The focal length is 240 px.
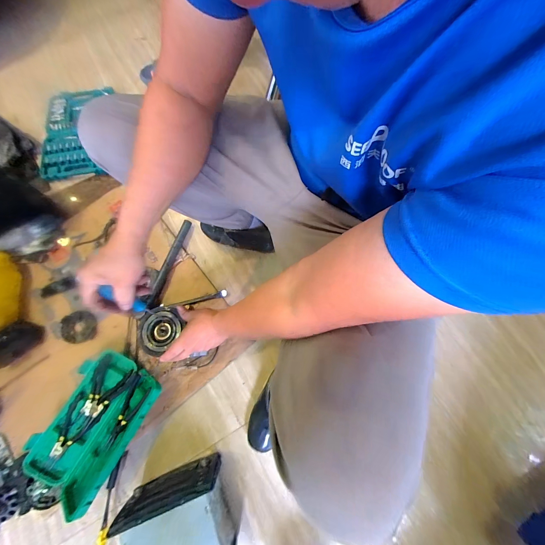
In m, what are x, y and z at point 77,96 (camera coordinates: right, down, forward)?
(-0.834, -0.753, 1.038)

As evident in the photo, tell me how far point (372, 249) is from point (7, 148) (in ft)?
4.66

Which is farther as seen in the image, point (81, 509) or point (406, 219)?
point (81, 509)

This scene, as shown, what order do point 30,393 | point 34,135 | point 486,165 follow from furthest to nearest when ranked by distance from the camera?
point 34,135, point 30,393, point 486,165

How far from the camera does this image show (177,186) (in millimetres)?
383

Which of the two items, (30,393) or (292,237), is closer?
(292,237)

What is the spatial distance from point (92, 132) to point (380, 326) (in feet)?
1.72

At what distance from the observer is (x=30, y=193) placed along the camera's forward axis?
34.18 inches

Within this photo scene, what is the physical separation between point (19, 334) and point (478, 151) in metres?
0.97

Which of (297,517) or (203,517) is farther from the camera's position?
(297,517)

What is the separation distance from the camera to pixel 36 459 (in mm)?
556

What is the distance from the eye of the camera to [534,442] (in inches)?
25.29

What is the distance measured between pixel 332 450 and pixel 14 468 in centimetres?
83.0

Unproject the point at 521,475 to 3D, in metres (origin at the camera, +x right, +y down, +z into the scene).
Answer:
(0.635, 0.516, 0.618)

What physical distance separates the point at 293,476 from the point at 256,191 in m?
0.36

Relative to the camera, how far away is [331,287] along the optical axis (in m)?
0.22

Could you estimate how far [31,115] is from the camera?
42.39 inches

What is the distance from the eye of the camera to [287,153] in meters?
0.38

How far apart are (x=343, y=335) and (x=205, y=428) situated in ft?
1.88

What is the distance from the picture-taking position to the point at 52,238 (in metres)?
0.82

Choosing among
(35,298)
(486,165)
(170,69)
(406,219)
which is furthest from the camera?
(35,298)

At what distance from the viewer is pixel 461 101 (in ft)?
0.36

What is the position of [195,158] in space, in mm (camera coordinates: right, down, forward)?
(-121, -180, 381)
